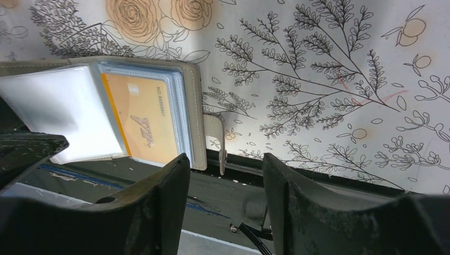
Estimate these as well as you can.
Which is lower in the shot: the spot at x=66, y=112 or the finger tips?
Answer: the finger tips
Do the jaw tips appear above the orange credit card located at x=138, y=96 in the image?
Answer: no
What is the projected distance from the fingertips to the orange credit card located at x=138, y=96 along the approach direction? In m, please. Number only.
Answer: 0.052
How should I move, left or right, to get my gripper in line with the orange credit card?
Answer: left
